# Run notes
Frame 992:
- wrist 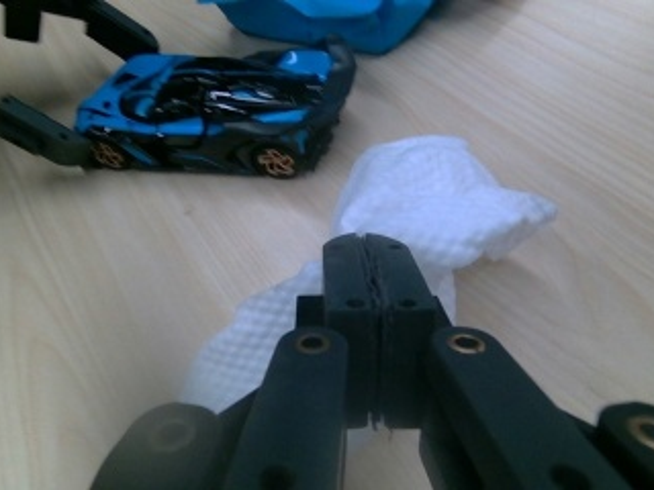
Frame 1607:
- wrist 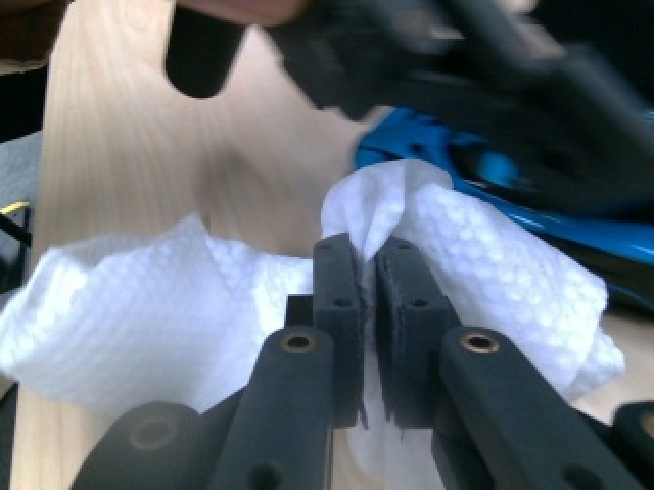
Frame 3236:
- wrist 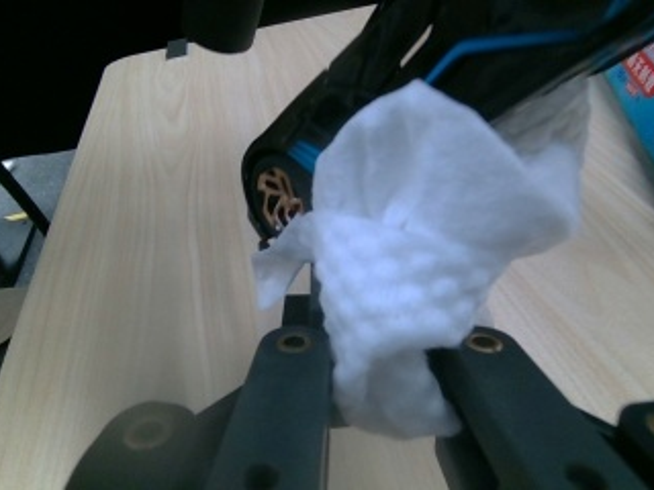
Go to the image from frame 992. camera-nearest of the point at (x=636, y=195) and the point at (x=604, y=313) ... the point at (x=604, y=313)
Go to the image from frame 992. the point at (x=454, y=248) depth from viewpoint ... 10.7 cm
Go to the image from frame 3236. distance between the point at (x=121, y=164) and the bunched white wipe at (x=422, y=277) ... 27.8 cm
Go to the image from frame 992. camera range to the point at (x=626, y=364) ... 14.4 cm
